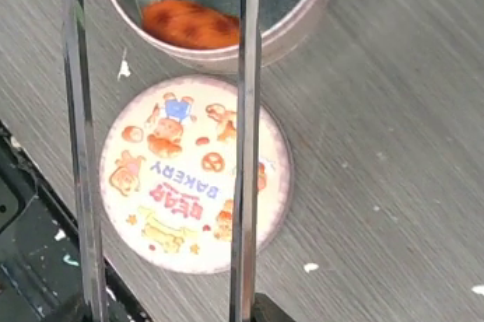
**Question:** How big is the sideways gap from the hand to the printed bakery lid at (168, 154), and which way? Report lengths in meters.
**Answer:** Left 0.005 meters

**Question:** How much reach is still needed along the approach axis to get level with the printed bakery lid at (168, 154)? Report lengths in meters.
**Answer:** Roughly 0.201 meters

